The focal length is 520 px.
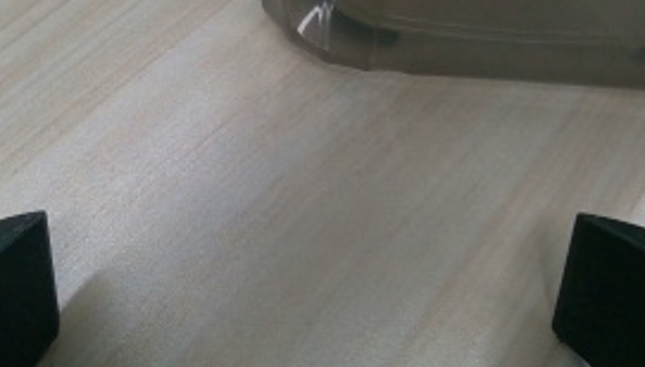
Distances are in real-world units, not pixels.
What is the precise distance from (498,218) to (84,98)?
0.323 feet

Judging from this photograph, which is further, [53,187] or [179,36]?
[179,36]

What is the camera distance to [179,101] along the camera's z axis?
121 millimetres

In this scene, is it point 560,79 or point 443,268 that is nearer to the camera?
point 443,268

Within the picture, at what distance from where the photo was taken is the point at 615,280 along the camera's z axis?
8.1 cm

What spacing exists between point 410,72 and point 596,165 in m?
0.047

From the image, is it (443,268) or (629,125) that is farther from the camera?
(629,125)

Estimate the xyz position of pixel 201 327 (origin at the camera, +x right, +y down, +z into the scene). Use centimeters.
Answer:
(-2.4, 2.8, 9.8)

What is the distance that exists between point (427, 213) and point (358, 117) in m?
0.028

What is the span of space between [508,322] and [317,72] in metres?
0.071

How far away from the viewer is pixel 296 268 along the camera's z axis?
106mm

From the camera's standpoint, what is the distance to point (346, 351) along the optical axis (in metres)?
0.099

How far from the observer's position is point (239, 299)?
0.332ft

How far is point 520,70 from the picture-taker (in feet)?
0.448

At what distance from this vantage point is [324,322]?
0.101 metres

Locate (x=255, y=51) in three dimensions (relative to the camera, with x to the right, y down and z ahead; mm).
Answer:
(-17, -33, 130)

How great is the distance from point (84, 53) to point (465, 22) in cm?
9.9

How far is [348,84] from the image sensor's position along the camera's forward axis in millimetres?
129

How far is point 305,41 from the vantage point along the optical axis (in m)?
0.134

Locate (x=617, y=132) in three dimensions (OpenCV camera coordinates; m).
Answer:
(0.069, -0.012, 0.131)
